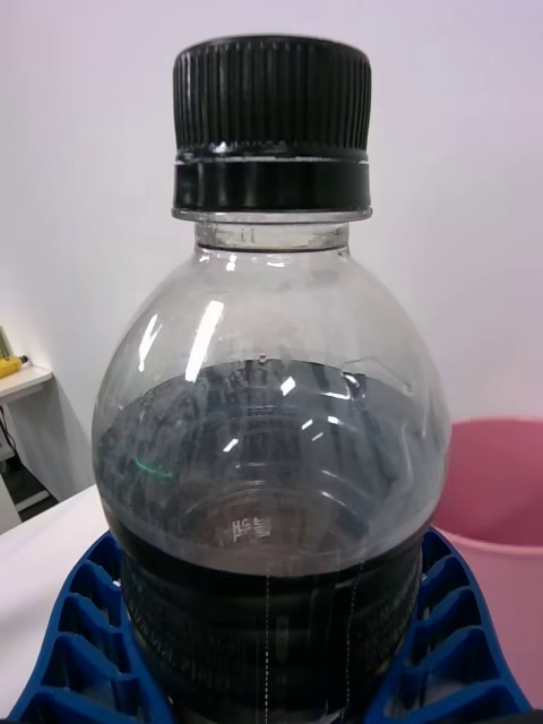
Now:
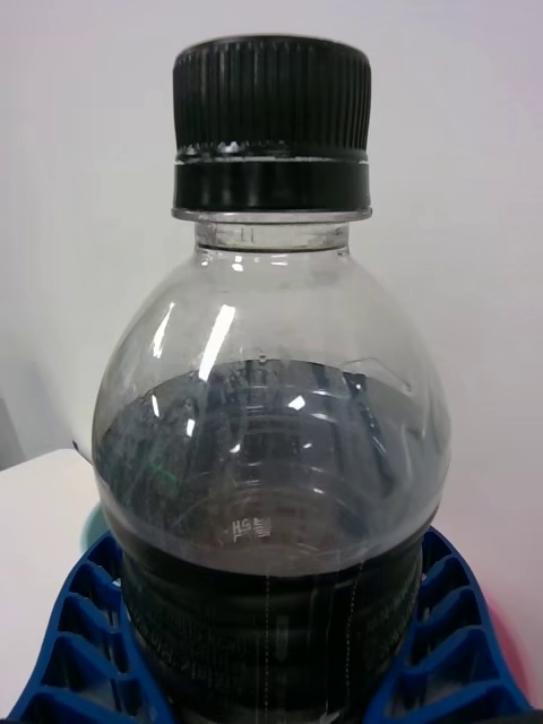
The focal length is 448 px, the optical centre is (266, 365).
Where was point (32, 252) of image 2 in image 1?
[111, 276]
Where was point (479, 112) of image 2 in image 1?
[519, 45]
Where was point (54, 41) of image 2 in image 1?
[129, 89]
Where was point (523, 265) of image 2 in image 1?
out of view
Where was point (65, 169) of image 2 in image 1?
[143, 192]
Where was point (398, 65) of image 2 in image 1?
[447, 28]
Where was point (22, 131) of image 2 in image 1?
[97, 172]
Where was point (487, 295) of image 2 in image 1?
out of view
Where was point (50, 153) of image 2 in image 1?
[127, 182]
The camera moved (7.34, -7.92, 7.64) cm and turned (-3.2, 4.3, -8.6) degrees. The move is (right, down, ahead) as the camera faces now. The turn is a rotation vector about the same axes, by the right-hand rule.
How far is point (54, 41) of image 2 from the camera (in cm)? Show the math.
Same point in image 1: (129, 89)
Lens distortion: too large to triangulate
Depth: about 53.5 cm
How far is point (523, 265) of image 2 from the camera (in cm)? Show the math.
Same point in image 1: out of view, so can't triangulate
Depth: about 23.3 cm
